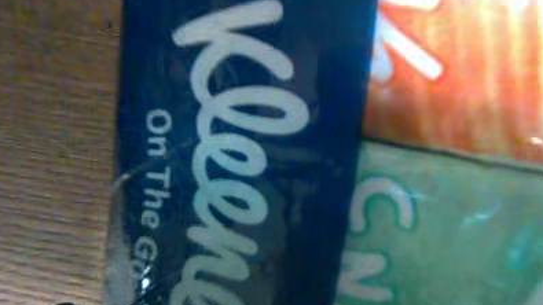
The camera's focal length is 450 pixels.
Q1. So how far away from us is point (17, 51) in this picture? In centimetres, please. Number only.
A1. 11.6

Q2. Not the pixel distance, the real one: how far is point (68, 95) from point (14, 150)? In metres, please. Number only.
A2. 0.020

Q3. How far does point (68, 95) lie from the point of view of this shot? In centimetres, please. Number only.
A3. 11.5

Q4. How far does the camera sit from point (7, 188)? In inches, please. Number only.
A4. 4.7

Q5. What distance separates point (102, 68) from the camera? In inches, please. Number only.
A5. 4.5

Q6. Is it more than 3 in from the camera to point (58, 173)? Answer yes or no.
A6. yes

